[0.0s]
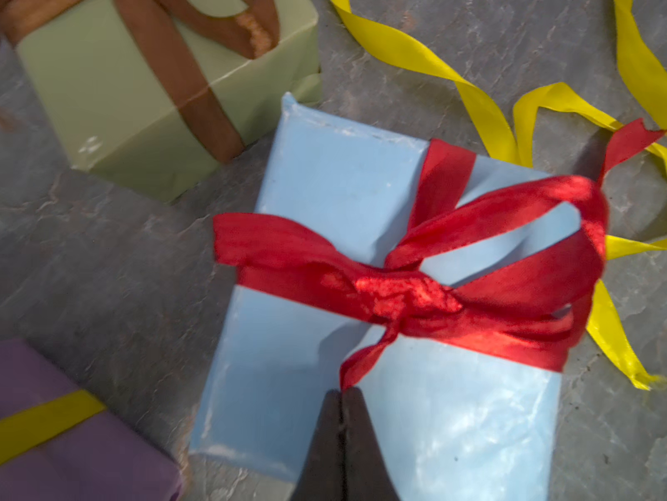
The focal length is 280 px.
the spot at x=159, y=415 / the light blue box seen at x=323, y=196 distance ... 16.8cm.
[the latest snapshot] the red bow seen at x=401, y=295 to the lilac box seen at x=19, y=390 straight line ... 19.7cm.
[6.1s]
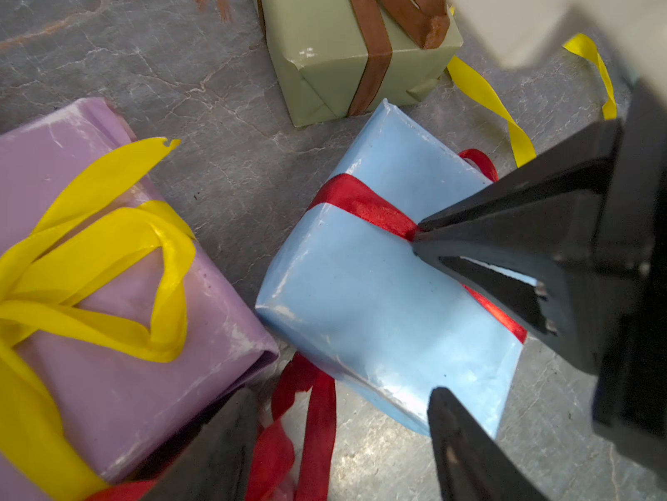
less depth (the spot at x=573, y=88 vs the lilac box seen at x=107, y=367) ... The lilac box seen at x=107, y=367.
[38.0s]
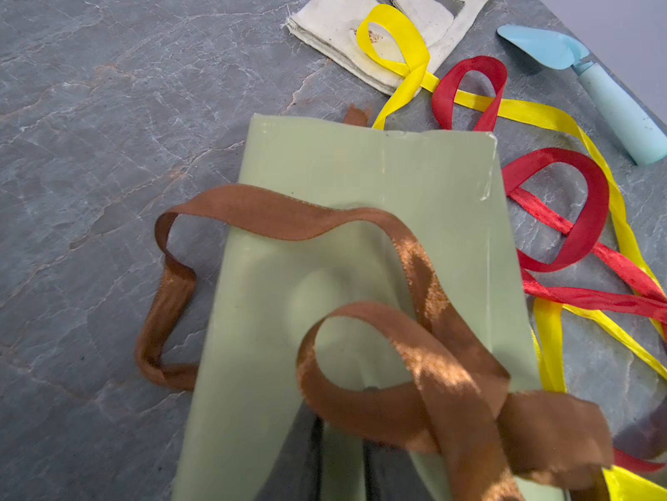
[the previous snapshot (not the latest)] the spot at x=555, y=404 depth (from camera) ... 23.0cm.
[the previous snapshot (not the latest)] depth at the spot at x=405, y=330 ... 13.0cm.
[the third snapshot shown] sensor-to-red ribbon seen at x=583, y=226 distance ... 21.6cm.
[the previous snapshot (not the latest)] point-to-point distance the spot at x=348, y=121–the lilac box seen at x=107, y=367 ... 22.2cm.
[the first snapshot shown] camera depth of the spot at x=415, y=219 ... 10.2cm.
